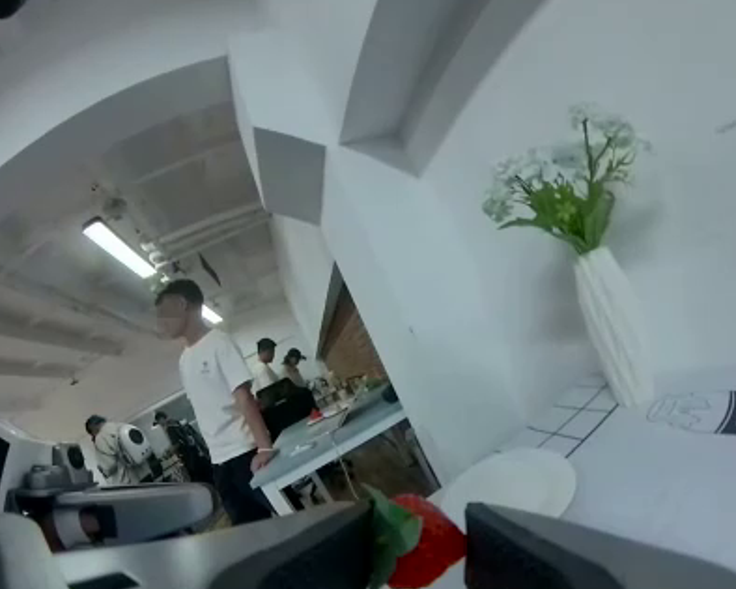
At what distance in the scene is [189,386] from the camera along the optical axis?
4.309 feet

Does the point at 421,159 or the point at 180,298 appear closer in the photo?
the point at 421,159

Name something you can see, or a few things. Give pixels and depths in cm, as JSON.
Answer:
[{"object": "strawberry", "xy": [432, 550], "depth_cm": 7.3}]

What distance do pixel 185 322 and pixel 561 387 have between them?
1.619m

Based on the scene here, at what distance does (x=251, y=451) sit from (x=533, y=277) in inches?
53.61

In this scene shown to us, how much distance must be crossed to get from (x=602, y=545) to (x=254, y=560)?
9.0cm

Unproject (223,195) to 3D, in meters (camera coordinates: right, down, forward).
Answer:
(-1.564, -1.102, 3.026)

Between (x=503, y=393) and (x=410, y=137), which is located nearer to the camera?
(x=503, y=393)

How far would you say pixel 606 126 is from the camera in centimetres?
21.6

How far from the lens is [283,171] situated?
2.853ft

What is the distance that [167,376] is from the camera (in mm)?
5371

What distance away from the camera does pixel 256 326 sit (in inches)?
202.90

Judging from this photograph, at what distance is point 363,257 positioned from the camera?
29.88 inches

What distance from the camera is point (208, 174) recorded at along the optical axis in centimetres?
269.5

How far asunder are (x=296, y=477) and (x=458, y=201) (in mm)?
1026

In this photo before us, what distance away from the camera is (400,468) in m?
2.007

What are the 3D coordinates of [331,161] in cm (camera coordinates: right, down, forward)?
(-9.9, -34.4, 74.0)

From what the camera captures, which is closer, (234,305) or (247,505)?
(247,505)
